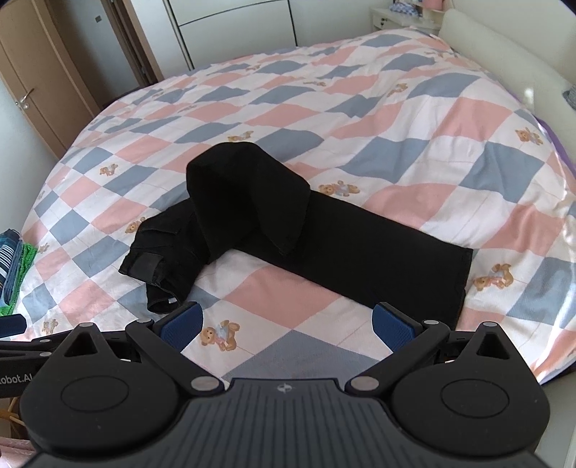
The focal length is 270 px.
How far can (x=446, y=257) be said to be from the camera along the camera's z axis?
0.396 metres

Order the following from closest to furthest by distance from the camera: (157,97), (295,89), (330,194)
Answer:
(330,194), (295,89), (157,97)

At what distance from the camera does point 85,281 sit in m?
0.508

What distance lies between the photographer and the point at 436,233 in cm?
41.9

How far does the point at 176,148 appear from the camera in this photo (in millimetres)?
721

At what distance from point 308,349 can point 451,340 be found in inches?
12.21

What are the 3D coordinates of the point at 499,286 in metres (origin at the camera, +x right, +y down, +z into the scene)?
(0.325, 0.062, 0.316)

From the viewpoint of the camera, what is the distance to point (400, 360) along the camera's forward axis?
0.066 m

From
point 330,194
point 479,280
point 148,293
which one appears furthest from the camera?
point 330,194

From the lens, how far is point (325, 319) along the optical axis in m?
0.388

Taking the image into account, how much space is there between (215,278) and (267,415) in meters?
0.437

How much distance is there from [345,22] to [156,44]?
1.438 m

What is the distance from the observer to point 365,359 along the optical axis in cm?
34.3

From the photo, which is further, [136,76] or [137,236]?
[136,76]

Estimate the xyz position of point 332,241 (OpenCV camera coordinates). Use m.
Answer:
(0.077, -0.007, 0.454)

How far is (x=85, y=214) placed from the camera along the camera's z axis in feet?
2.146

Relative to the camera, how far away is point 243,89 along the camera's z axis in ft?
2.846

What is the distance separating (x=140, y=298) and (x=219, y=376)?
0.223 m

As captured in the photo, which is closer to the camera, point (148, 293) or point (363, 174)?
point (148, 293)

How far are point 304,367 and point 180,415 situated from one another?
33.9 cm

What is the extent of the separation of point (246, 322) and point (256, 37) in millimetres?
2030

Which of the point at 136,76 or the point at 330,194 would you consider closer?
the point at 330,194

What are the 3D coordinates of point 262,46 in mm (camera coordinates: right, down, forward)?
(-184, -1493, 1624)
